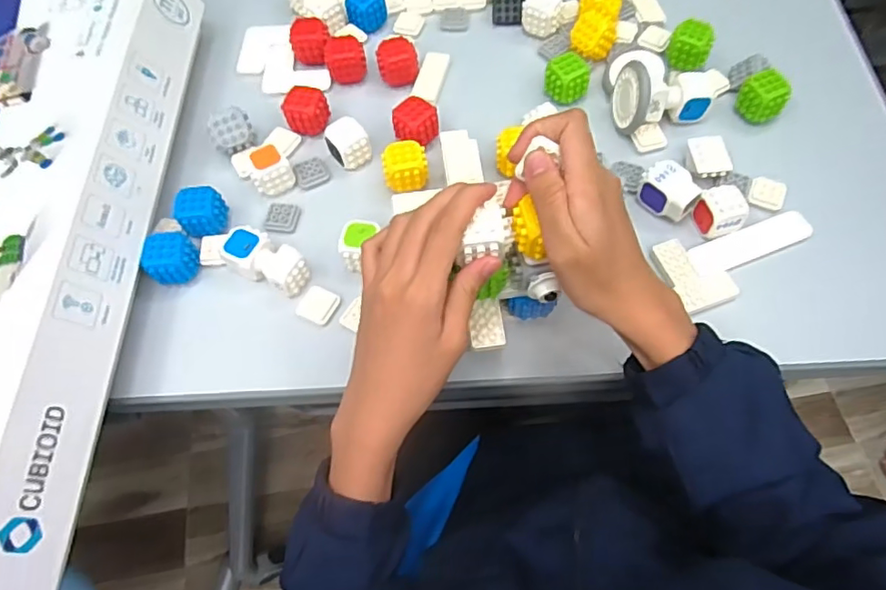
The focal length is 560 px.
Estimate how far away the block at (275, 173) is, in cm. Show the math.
Edges: (271, 143), (271, 197)
Actual span ≈ 4.7 cm
Span in pixels = 197 − 143 = 54 px
Depth = focal length × actual span / span in pixels = 560 × 4.7 / 54 = 48.7 cm
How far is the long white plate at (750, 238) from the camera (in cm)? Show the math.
Edges: (693, 266), (807, 221)
Actual span ≈ 10.0 cm
Span in pixels = √((807 − 693)² + (266 − 221)²) = 123 px
Depth = focal length × actual span / span in pixels = 560 × 10.0 / 123 = 45.5 cm
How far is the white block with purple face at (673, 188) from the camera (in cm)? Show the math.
Edges: (643, 173), (692, 210)
Actual span ≈ 5.0 cm
Span in pixels = √((692 − 643)² + (210 − 173)²) = 61 px
Depth = focal length × actual span / span in pixels = 560 × 5.0 / 61 = 45.9 cm
